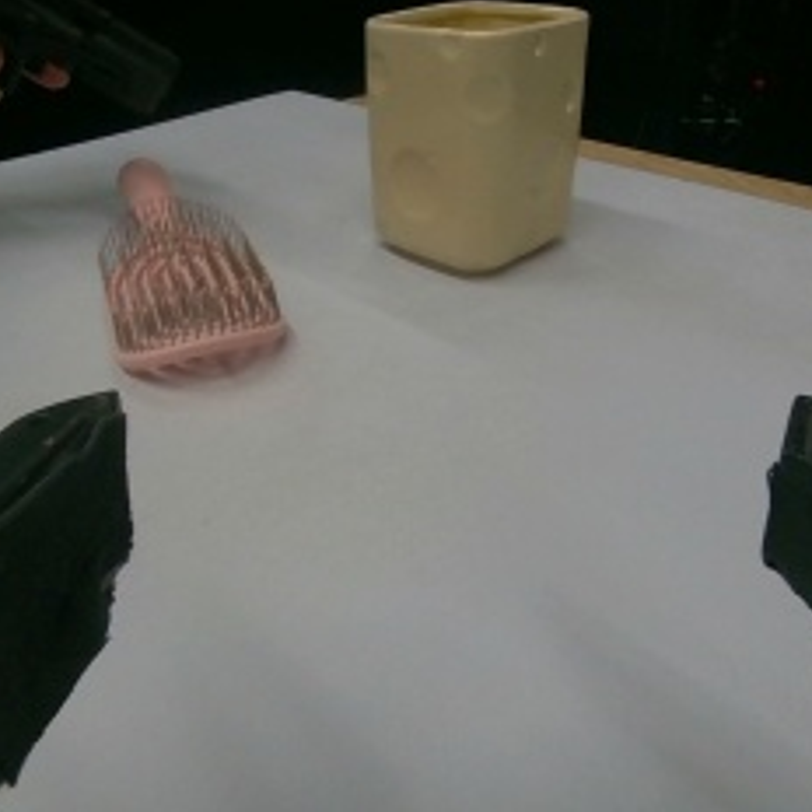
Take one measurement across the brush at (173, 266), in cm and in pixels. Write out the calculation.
Physical size ≈ 7.0 cm
Opposite edges: (104, 280), (252, 251)
Size in the image = √((252 - 104)² + (280 - 251)²) = 151 px
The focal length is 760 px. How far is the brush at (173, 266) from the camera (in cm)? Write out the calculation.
Distance from the camera = focal length × physical size / size in the image = 760 × 7.0 / 151 = 35.2 cm
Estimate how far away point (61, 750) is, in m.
0.175
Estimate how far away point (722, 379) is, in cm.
28.6
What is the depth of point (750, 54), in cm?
180.0
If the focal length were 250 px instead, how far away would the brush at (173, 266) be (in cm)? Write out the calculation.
Distance from the camera = focal length × physical size / size in the image = 250 × 7.0 / 151 = 11.6 cm
